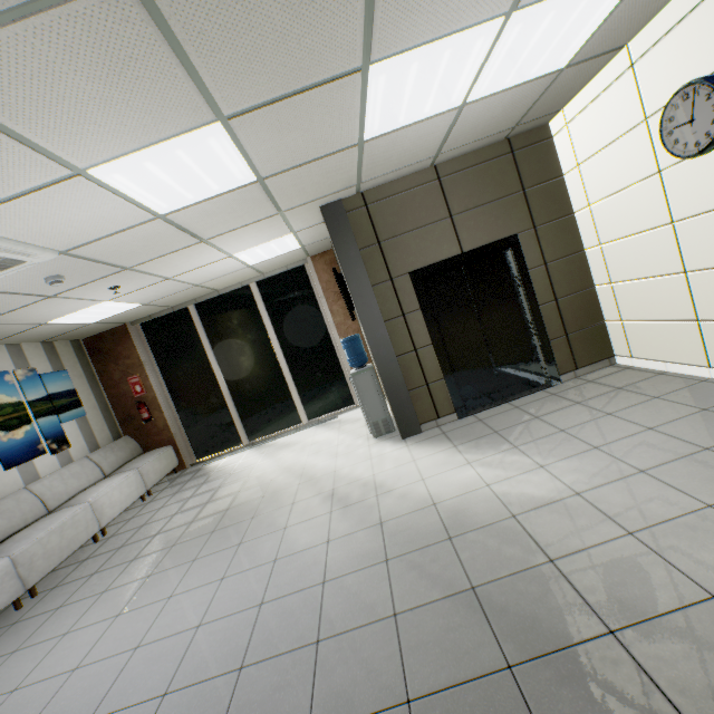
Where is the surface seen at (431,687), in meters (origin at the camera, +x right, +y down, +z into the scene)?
(0.35, 1.58, 1.70)

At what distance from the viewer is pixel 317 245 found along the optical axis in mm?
6633

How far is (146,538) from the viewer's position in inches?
185

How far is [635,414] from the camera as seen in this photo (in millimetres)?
3447

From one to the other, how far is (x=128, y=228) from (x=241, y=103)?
73.4 inches

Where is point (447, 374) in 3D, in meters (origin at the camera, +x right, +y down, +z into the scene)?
(1.23, 0.23, 4.84)

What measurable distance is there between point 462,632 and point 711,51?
174 inches

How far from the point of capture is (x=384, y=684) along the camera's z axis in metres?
1.79

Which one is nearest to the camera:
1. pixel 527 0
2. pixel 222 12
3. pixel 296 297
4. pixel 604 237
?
pixel 222 12

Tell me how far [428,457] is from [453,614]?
6.86 ft

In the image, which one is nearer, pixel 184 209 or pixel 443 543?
pixel 443 543

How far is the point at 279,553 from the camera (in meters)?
3.25

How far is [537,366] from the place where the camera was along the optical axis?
501 centimetres

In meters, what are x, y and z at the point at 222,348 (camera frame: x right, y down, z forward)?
(-2.88, -0.18, 7.65)

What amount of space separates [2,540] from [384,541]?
5040mm

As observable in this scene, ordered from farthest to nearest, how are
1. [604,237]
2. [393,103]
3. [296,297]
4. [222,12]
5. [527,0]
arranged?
[296,297]
[604,237]
[393,103]
[527,0]
[222,12]

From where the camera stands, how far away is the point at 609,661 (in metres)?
1.55

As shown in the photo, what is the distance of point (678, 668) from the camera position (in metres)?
1.44

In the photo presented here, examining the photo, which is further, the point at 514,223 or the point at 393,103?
the point at 514,223

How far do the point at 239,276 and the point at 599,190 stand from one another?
5.72 metres

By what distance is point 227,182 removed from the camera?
3168 mm

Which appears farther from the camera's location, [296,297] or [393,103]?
[296,297]

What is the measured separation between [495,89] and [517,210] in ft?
5.72
